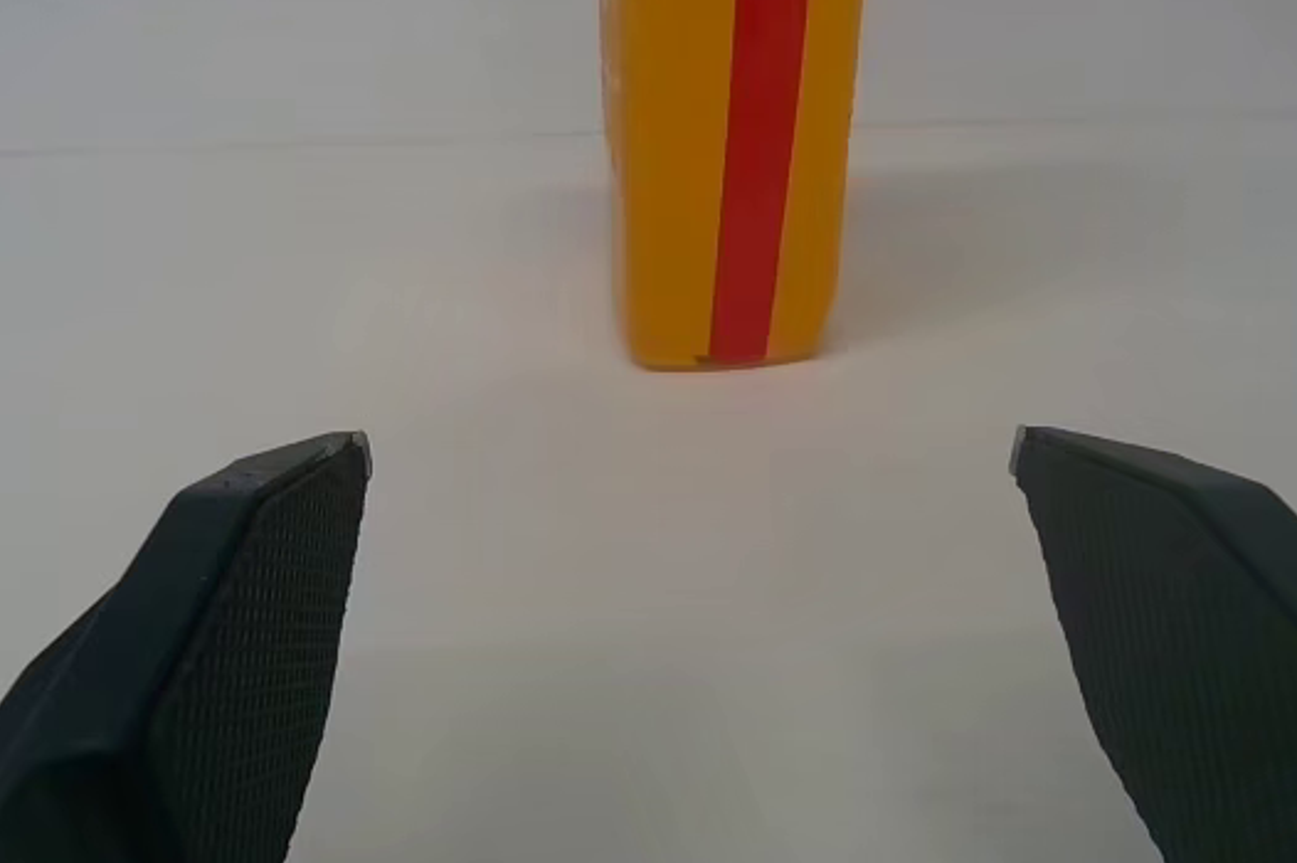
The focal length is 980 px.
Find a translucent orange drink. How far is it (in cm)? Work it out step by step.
Position in the image: (674, 151)
Edges: (602, 68), (854, 80)
Size in pixels = √((854 − 602)² + (80 − 68)²) = 252 px
Real size ≈ 4.5 cm
Distance from the camera = focal length × real size / size in pixels = 980 × 4.5 / 252 = 17.5 cm
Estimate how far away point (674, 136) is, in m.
0.175
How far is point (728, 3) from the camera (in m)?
0.162
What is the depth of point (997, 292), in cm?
21.9
